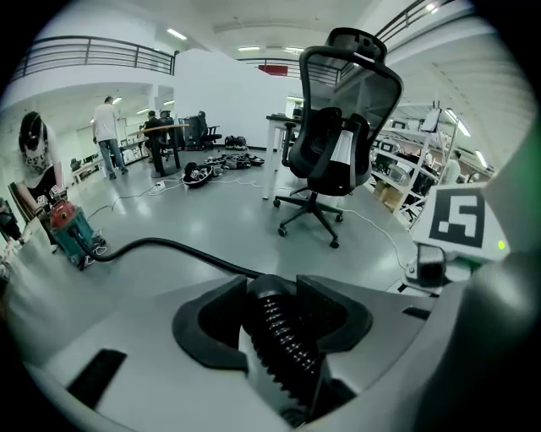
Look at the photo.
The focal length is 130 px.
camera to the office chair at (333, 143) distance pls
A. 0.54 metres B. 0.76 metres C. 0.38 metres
A
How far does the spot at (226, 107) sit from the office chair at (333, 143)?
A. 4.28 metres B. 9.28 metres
A
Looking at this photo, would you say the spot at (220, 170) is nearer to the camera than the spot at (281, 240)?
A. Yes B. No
B
